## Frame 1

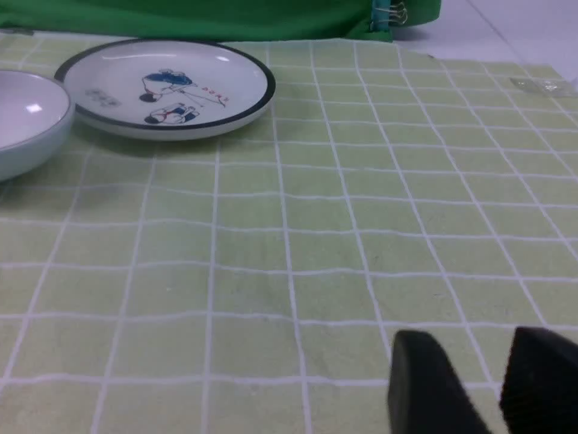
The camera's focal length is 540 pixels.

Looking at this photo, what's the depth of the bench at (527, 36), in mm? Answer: The bench at (527, 36) sits about 709 mm away.
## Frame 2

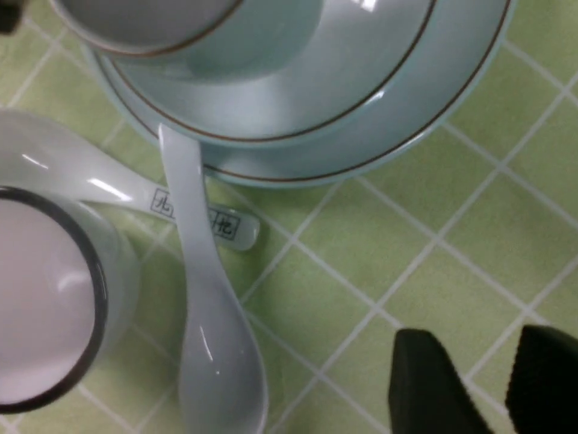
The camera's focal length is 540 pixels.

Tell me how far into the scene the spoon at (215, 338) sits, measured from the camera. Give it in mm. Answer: I'd estimate 244 mm.
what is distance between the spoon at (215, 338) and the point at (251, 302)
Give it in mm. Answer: Best guess: 23 mm.
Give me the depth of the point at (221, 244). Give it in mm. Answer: Close to 241 mm.
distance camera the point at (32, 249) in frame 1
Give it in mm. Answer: Roughly 328 mm from the viewpoint.
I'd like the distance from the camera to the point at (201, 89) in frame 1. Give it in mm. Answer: Depth: 507 mm.
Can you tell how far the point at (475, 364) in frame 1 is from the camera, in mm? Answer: I'd estimate 286 mm.
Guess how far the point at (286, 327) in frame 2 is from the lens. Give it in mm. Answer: About 241 mm from the camera.
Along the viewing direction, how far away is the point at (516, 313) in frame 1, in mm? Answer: About 318 mm from the camera.
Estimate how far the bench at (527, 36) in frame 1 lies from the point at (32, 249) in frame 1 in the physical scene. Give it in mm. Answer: 645 mm or so.
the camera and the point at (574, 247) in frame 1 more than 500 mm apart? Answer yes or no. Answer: no
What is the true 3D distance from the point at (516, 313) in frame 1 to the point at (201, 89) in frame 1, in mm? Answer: That's roughly 333 mm.
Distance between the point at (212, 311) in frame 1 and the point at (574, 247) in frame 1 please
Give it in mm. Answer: The distance is about 246 mm.
